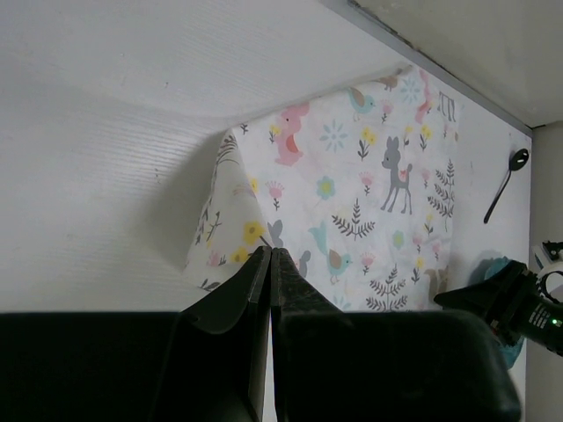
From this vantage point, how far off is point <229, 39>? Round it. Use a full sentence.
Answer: By my estimate, point <229, 39> is 0.33 m from the camera.
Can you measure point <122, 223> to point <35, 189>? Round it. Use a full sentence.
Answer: Measured point to point, point <122, 223> and point <35, 189> are 0.06 m apart.
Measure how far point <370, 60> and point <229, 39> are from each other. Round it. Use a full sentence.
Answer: Taking depth into account, point <370, 60> and point <229, 39> are 0.21 m apart.
